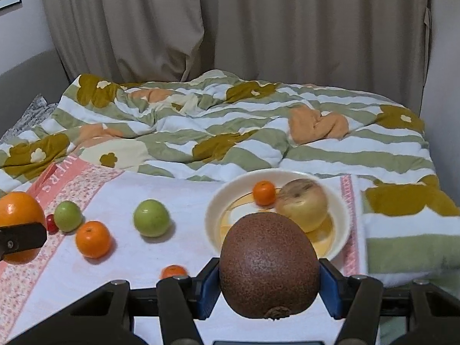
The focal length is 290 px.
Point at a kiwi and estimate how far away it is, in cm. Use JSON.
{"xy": [269, 264], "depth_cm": 11.7}
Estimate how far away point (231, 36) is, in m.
1.31
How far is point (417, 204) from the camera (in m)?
0.55
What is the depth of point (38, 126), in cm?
99.1
